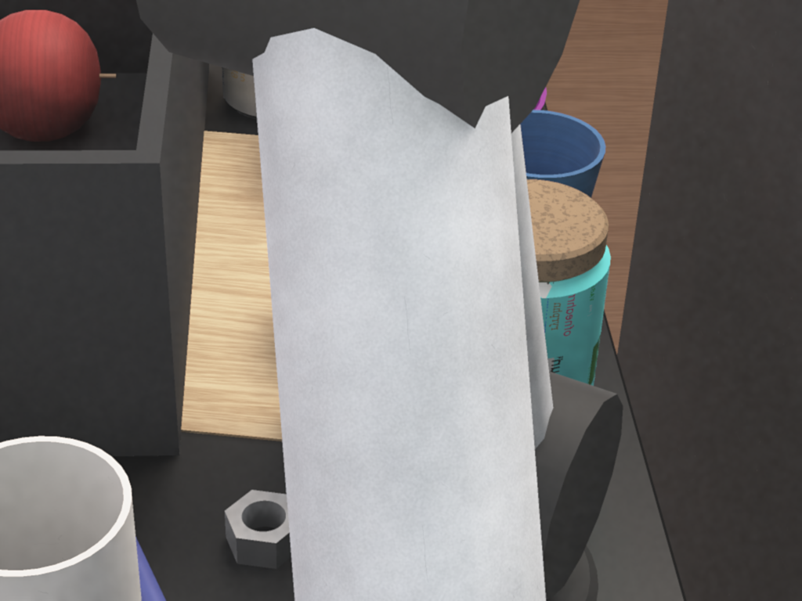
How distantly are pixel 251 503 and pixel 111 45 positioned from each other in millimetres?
454

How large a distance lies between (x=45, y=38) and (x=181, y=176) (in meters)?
0.204

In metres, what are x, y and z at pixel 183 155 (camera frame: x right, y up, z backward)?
(-0.115, 0.077, -0.842)

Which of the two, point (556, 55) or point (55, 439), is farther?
point (55, 439)

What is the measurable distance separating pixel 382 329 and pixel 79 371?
0.400m

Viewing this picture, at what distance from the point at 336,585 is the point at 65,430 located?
16.16 inches

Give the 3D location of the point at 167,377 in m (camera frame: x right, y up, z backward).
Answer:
(-0.111, -0.037, -0.761)

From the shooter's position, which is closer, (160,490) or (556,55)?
(556,55)

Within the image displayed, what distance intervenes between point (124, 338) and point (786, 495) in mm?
560

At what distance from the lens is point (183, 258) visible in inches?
32.84

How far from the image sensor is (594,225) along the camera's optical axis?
71.0 cm

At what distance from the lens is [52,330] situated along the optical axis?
0.740 m

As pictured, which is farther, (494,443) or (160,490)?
(160,490)

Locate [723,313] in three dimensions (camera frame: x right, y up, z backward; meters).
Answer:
(0.258, -0.010, -1.273)

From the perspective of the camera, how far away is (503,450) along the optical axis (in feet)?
1.297

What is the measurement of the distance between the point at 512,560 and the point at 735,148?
888mm

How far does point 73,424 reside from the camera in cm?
77.5

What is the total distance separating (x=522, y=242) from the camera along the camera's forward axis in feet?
1.656

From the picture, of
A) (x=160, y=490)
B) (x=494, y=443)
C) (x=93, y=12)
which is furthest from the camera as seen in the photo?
(x=93, y=12)

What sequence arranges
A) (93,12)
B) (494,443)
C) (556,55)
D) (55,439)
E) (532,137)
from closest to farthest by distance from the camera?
(494,443), (556,55), (55,439), (532,137), (93,12)

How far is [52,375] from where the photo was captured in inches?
29.76

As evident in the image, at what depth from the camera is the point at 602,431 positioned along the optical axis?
63.1 cm

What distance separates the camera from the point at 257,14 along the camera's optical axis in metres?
0.392
